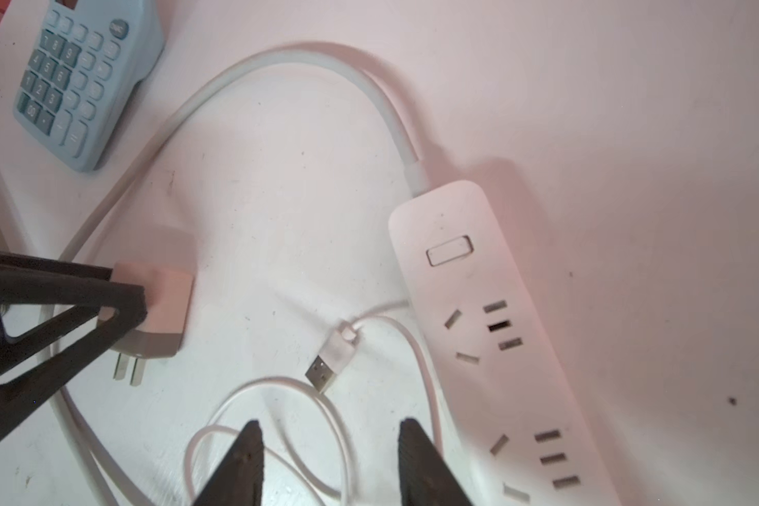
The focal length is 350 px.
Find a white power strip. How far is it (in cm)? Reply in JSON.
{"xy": [488, 339], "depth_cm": 12.4}
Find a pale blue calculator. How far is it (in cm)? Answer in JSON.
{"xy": [81, 56], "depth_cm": 24.6}
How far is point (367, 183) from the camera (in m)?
0.179
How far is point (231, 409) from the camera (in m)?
0.180
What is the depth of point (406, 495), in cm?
8.6
